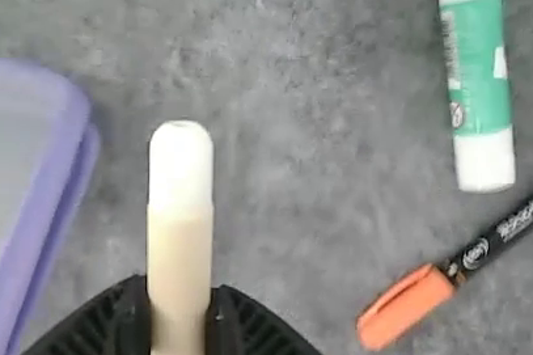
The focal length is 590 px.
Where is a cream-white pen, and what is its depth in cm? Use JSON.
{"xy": [180, 205], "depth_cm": 11.4}
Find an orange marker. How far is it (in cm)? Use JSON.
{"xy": [424, 288], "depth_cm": 23.7}
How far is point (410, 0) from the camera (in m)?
0.219
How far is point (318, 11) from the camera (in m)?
0.220
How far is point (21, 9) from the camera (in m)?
0.221
